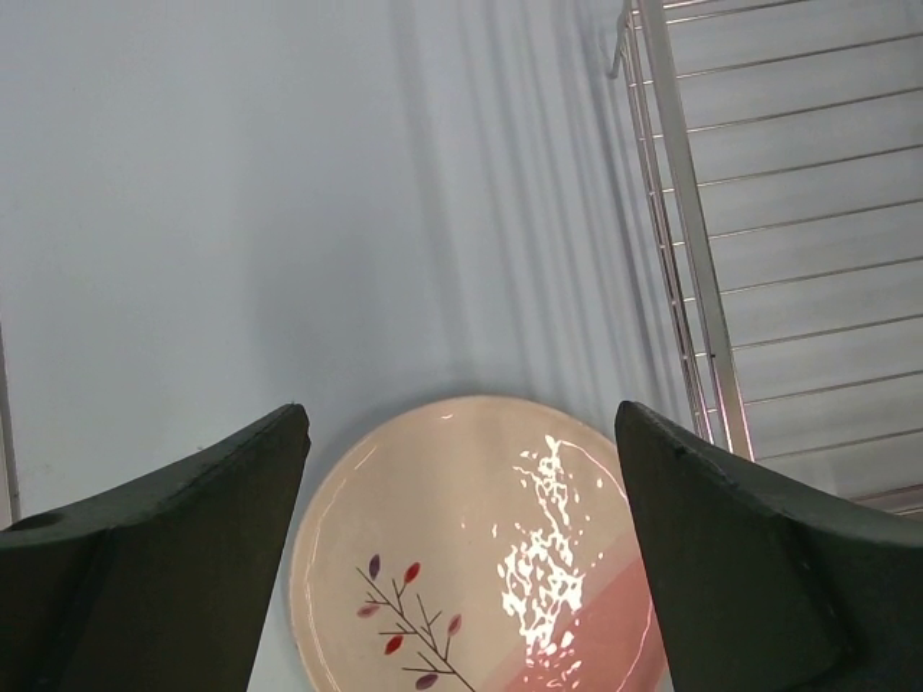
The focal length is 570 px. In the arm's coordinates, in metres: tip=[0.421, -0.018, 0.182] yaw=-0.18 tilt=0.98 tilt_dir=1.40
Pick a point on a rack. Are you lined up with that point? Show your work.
Rack: at (789, 258)
Where the gripper would land if it went straight down: (466, 411)
Gap right in the image ≈ 0.185 m
Gap up in the image ≈ 0.084 m
Image right, in the arm's axes = (cos(yaw), sin(yaw)) = (cos(-0.18), sin(-0.18)) = (0.984, -0.179)
Image up, in the arm's axes = (-sin(yaw), cos(yaw)) = (0.179, 0.984)
Move = gap right × image right + gap up × image up = 0.185 × (0.984, -0.179) + 0.084 × (0.179, 0.984) = (0.197, 0.050) m
New position = tip + move = (0.421, -0.018) + (0.197, 0.050) = (0.618, 0.032) m
Length of the move = √(0.197² + 0.050²) = 0.203 m
Lined up (within 0.02 m)? 0.203 ≥ 0.02, so no
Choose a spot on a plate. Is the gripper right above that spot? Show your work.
Plate: at (469, 558)
Where the gripper would land if it went straight down: (466, 411)
Gap right in the image ≈ 0.001 m
Gap up in the image ≈ -0.080 m
Image right, in the arm's axes = (cos(yaw), sin(yaw)) = (cos(-0.18), sin(-0.18)) = (0.984, -0.179)
Image up, in the arm's axes = (-sin(yaw), cos(yaw)) = (0.179, 0.984)
Move = gap right × image right + gap up × image up = 0.001 × (0.984, -0.179) + (-0.080) × (0.179, 0.984) = (-0.013, -0.079) m
New position = tip + move = (0.421, -0.018) + (-0.013, -0.079) = (0.408, -0.097) m
Length of the move = √((-0.013)² + (-0.079)²) = 0.080 m
Lined up (within 0.02 m)? 0.080 ≥ 0.02, so no
